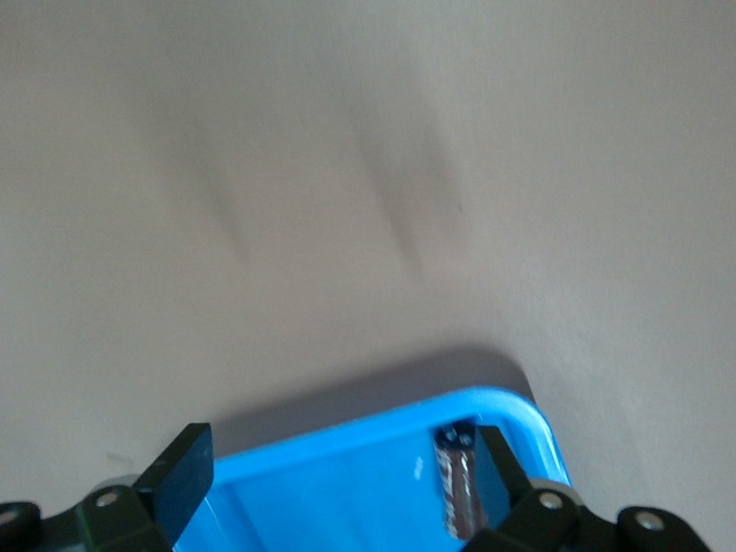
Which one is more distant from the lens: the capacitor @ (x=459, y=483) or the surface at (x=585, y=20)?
In this photo, of the capacitor @ (x=459, y=483) and the surface at (x=585, y=20), the more distant one is the capacitor @ (x=459, y=483).
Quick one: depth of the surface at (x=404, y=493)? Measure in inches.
The camera sees the surface at (x=404, y=493) at a depth of 11.4 in.
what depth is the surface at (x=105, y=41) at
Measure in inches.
The depth of the surface at (x=105, y=41) is 9.7 in.
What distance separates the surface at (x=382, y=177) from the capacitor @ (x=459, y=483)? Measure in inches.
The distance of the surface at (x=382, y=177) from the capacitor @ (x=459, y=483) is about 6.9 in.
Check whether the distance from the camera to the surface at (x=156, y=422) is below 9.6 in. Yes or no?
No.
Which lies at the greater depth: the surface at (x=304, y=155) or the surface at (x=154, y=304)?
Ranking the surface at (x=304, y=155) and the surface at (x=154, y=304) by depth, the farther comes out as the surface at (x=154, y=304).
